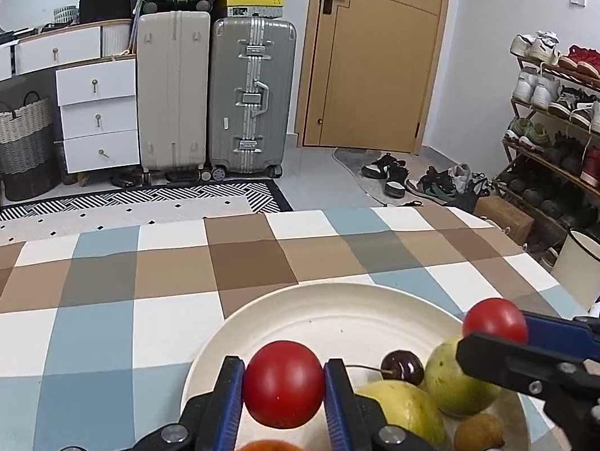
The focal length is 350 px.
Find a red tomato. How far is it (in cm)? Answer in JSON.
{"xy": [285, 376], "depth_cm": 11.1}
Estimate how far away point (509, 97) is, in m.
1.424
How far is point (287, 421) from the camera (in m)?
0.110
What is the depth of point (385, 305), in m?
0.243
